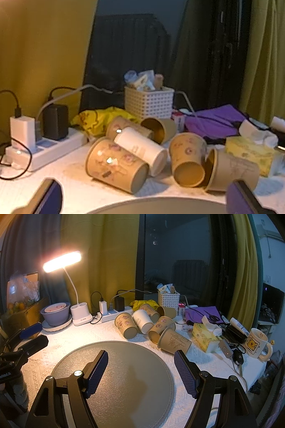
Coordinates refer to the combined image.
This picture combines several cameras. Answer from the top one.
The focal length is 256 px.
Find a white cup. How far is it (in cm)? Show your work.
Position in the image: (142, 146)
Edge pixels: (123, 129), (164, 168)
Apparent size = √((164 − 123)² + (168 − 129)²) = 57 px
True size ≈ 10.1 cm
Depth = focal length × true size ÷ apparent size = 256 × 10.1 ÷ 57 = 45.4 cm
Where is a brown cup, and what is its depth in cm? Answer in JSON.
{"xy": [119, 165], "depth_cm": 37.1}
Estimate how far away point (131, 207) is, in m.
0.34
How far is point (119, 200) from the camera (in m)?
0.36
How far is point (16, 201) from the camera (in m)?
0.32
